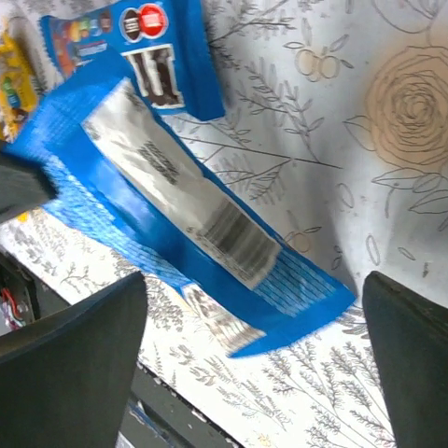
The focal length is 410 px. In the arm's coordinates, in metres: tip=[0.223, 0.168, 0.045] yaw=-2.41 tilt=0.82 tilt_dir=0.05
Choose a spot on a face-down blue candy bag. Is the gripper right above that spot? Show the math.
Face-down blue candy bag: at (144, 200)
Spot straight below the gripper: (254, 278)
Offset right in the image ≈ -0.028 m
Offset up in the image ≈ 0.030 m
Image right, in the arm's axes = (cos(yaw), sin(yaw)) = (cos(-2.41), sin(-2.41)) = (-0.744, -0.668)
Image up, in the arm's axes = (-sin(yaw), cos(yaw)) = (0.668, -0.744)
Move = offset right × image right + offset up × image up = -0.028 × (-0.744, -0.668) + 0.030 × (0.668, -0.744) = (0.041, -0.004) m
Target = tip + move = (0.223, 0.168) + (0.041, -0.004) = (0.264, 0.164) m
Distance to move = √(0.041² + (-0.004)²) = 0.041 m
Lined up (within 0.02 m)? 0.041 ≥ 0.02, so no
